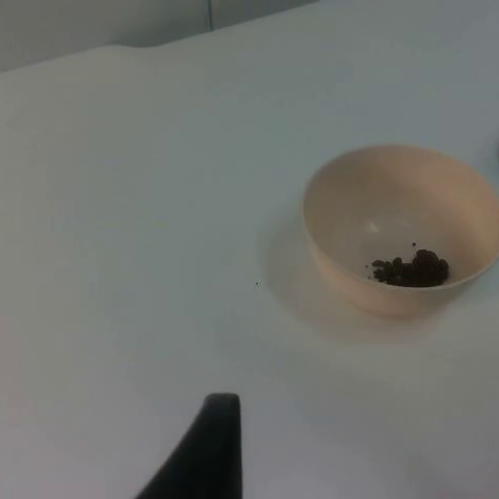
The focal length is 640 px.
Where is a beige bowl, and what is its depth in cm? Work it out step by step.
Position in the image: (379, 200)
Edge pixels: (325, 277), (472, 169)
Apparent size = √((472 − 325)² + (277 − 169)²) = 182 px
Real size ≈ 14.0 cm
Depth = focal length × real size / apparent size = 640 × 14.0 / 182 = 49.2 cm
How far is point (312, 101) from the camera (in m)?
0.66
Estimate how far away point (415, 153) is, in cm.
49.8
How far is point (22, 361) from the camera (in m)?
0.46
